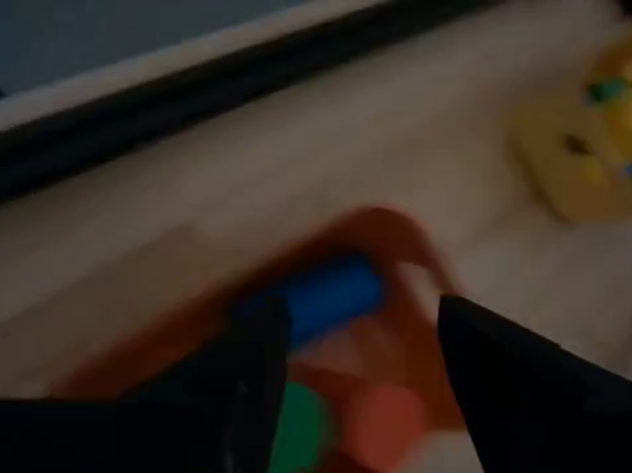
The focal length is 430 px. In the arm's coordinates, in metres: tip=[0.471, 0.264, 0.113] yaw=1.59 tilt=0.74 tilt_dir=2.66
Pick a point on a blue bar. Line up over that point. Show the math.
Blue bar: at (331, 294)
Going straight down, the gripper lands at: (268, 340)
Offset right in the picture ≈ 0.018 m
Offset up in the picture ≈ 0.018 m
Picture right, in the arm's axes = (cos(yaw), sin(yaw)) = (cos(1.59), sin(1.59)) = (-0.019, 1.000)
Picture up, in the arm's axes = (-sin(yaw), cos(yaw)) = (-1.000, -0.019)
Move = offset right × picture right + offset up × picture up = 0.018 × (-0.019, 1.000) + 0.018 × (-1.000, -0.019) = (-0.018, 0.018) m
Target = tip + move = (0.471, 0.264) + (-0.018, 0.018) = (0.453, 0.282) m
Length of the move = √((-0.018)² + 0.018²) = 0.025 m
Lined up before the move (within 0.02 m)? 0.025 ≥ 0.02, so no
